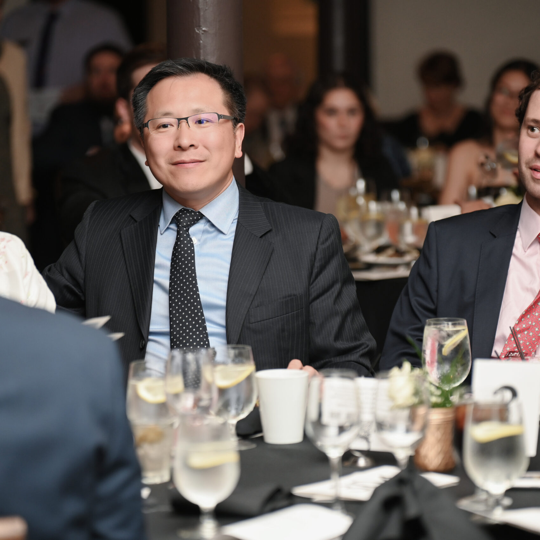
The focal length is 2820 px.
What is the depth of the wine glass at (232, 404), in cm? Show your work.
Opposite edges: (234, 344), (239, 449)
Physical span ≈ 16.4 cm
Apparent span = √((239 - 234)² + (449 - 344)²) = 105 px
Depth = focal length × physical span / apparent span = 2820 × 16.4 / 105 = 440.5 cm
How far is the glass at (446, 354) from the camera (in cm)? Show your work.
Opposite edges: (446, 317), (446, 390)
Physical span ≈ 12.0 cm
Apparent span = 390 - 317 = 73 px
Depth = focal length × physical span / apparent span = 2820 × 12.0 / 73 = 463.6 cm
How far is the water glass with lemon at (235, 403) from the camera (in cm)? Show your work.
Opposite edges: (234, 344), (240, 450)
Physical span ≈ 16.6 cm
Apparent span = √((240 - 234)² + (450 - 344)²) = 106 px
Depth = focal length × physical span / apparent span = 2820 × 16.6 / 106 = 441.6 cm
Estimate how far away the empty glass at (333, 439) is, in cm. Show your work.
Opposite edges: (344, 369), (334, 509)
Physical span ≈ 19.3 cm
Apparent span = √((344 - 334)² + (509 - 369)²) = 140 px
Depth = focal length × physical span / apparent span = 2820 × 19.3 / 140 = 388.8 cm
